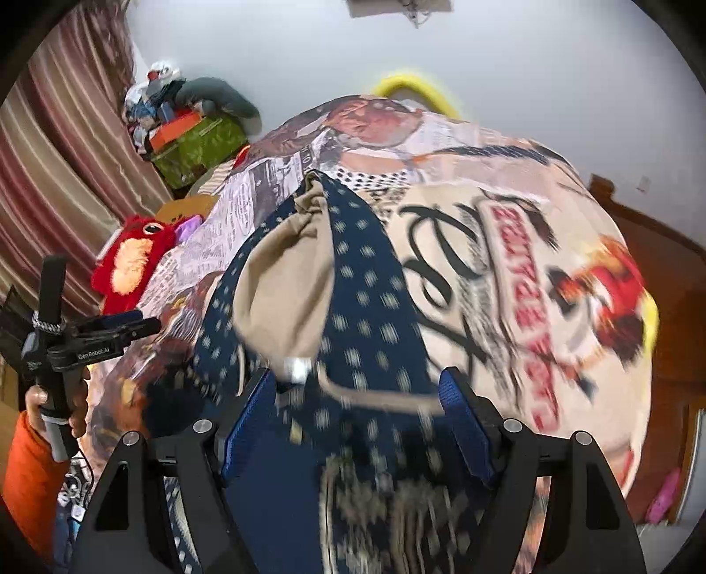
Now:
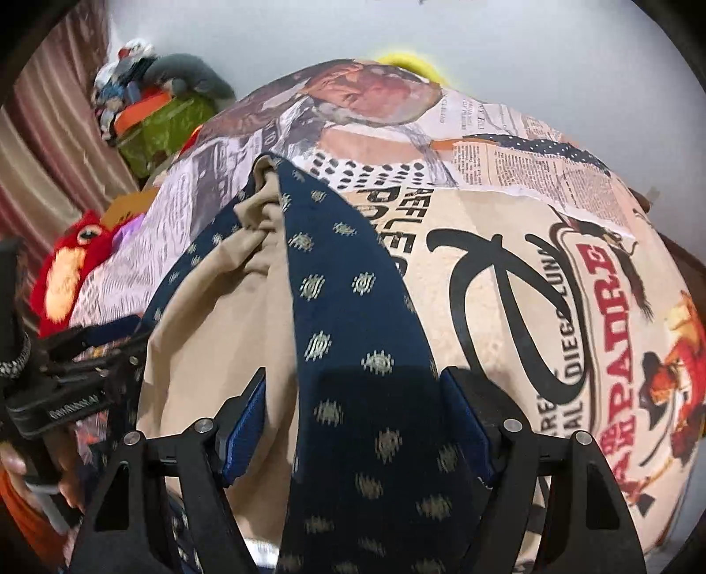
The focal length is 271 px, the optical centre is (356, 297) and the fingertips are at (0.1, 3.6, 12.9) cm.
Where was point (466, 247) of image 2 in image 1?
[418, 213]
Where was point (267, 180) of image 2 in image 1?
[314, 185]
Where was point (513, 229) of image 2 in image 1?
[448, 202]
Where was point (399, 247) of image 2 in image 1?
[383, 216]
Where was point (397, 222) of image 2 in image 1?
[384, 205]
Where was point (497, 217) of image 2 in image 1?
[441, 197]
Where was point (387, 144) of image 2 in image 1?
[383, 160]
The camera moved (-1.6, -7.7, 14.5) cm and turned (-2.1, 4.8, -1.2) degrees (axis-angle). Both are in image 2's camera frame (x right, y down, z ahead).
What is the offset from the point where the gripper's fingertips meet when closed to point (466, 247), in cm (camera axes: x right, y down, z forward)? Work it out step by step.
Match in image 1: (418, 213)
Lens distortion: small
Corrected for the turn = (418, 213) rotated by (2.1, -4.8, 1.2) degrees = (397, 204)
Parallax in x = 397 - 466 = -69 px
Pixels from centre = 397 - 356 = 41 px
Depth = (focal length × move right - pixels from centre × move ahead) / parallax = (271 × (-1.6) - 41 × 14.5) / (-69) = (-433.6 - 594.5) / (-69) = -1028.1 / (-69) = 14.9 cm
Right of the camera ≈ 6.5 cm
Down from the camera ≈ -3.0 cm
Offset = (right, down, depth) - fingertips = (6.5, -3.0, 14.9) - (0.1, 3.6, 12.9) = (6.4, -6.6, 2.0) cm
If I closed now, would that point be between the fingertips? no
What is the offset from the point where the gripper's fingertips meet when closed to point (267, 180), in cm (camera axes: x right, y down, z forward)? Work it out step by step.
Match in image 1: (314, 185)
Lens distortion: too large to triangulate
Depth by eye ≈ 16.3 cm
Right of the camera ≈ -6.0 cm
Down from the camera ≈ -7.9 cm
Offset = (right, down, depth) - fingertips = (-6.0, -7.9, 16.3) - (0.1, 3.6, 12.9) = (-6.1, -11.5, 3.4) cm
If I closed now, would that point be between the fingertips? no
